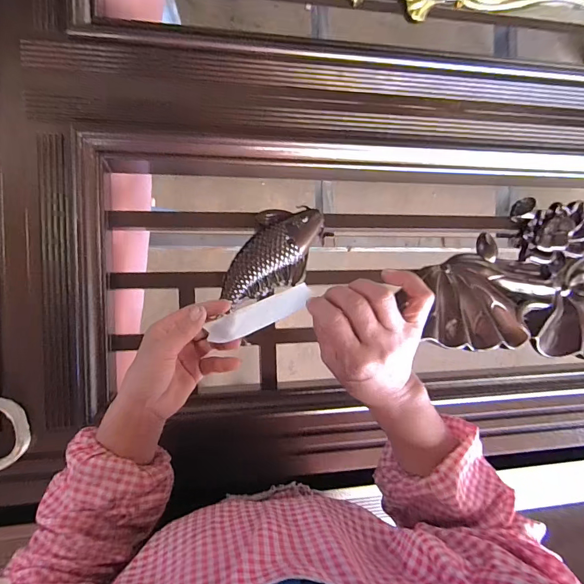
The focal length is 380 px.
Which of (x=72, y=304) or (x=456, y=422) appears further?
(x=72, y=304)

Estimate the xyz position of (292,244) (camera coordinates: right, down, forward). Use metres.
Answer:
(-0.003, -0.071, 0.594)

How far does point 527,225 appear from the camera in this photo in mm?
711

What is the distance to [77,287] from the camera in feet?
1.626

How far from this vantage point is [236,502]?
0.378m

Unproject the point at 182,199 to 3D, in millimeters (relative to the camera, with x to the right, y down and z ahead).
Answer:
(-388, -322, 1306)

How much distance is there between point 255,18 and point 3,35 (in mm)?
1155

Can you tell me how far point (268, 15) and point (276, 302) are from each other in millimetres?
1445

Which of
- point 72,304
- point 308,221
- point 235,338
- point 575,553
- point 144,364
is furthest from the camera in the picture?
point 575,553

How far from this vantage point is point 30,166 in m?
0.495

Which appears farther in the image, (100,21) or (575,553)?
(575,553)

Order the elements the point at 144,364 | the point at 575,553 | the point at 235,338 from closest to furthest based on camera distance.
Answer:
the point at 144,364 → the point at 235,338 → the point at 575,553

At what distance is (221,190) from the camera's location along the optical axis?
1.338 m

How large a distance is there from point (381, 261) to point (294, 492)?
981 millimetres

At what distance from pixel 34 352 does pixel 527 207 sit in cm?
82.8

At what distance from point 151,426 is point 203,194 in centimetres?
108.6

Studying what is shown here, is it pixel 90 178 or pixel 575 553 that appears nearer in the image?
pixel 90 178

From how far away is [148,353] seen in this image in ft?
1.171

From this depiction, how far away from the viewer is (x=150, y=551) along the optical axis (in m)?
0.305

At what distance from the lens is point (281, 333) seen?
0.591 metres

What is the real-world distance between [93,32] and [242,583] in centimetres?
67.7

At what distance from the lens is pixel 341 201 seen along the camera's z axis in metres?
1.556

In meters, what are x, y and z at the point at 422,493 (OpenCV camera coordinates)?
(0.123, 0.195, 0.362)
